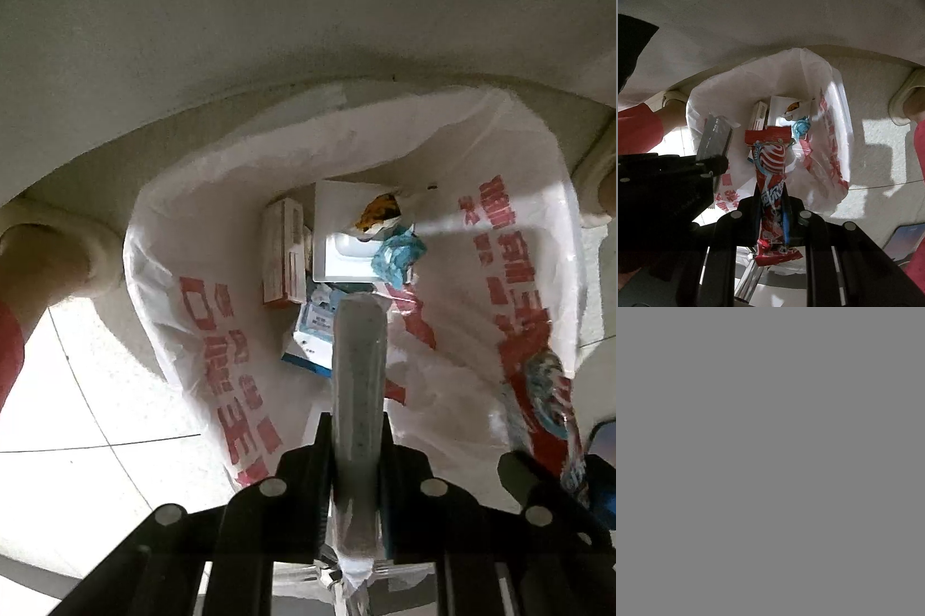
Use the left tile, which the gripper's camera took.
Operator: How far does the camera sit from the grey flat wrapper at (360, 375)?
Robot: 9.1 centimeters.
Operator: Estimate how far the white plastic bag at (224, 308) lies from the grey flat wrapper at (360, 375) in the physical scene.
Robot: 15.7 centimeters.
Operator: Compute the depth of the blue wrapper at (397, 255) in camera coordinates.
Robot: 31.1 centimeters.
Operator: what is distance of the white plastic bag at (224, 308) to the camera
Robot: 22.9 centimeters.
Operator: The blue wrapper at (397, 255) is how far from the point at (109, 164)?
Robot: 33.7 centimeters.
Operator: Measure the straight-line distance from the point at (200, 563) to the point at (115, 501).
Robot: 60.8 centimeters.
